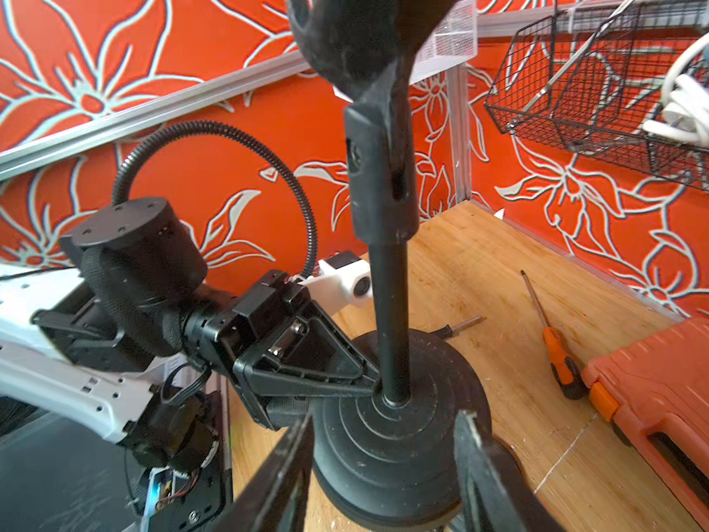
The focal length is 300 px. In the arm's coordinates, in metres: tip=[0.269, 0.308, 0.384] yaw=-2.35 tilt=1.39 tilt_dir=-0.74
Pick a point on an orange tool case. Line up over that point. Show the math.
Orange tool case: at (706, 415)
Where the gripper would land: (420, 513)
Offset right in the picture ≈ 0.306 m
Offset up in the picture ≈ 0.125 m
Picture right, in the arm's axes = (cos(yaw), sin(yaw)) = (cos(-2.35), sin(-2.35)) = (-0.703, -0.711)
Picture up, in the arm's axes = (-sin(yaw), cos(yaw)) = (0.711, -0.703)
Move = offset right × picture right + offset up × picture up = 0.306 × (-0.703, -0.711) + 0.125 × (0.711, -0.703) = (-0.126, -0.305) m
New position = tip + move = (0.269, 0.308) + (-0.126, -0.305) = (0.143, 0.003) m
Length of the move = √((-0.126)² + (-0.305)²) = 0.330 m
Lined up before the move (within 0.02 m)? 0.330 ≥ 0.02, so no
